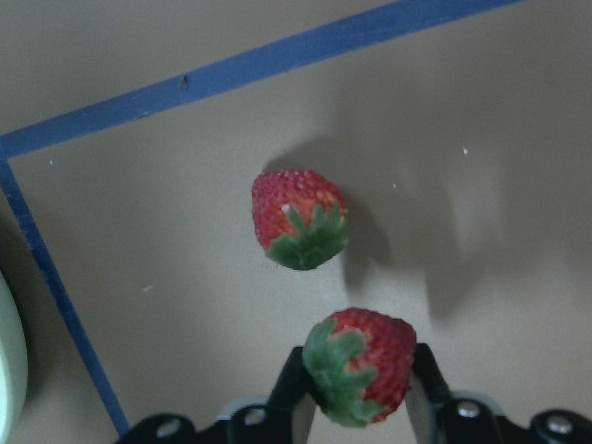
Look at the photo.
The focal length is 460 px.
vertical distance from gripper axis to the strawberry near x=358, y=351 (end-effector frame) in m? 0.023 up
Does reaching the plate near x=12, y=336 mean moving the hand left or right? left
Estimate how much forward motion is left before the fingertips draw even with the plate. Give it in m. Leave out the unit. 0.037
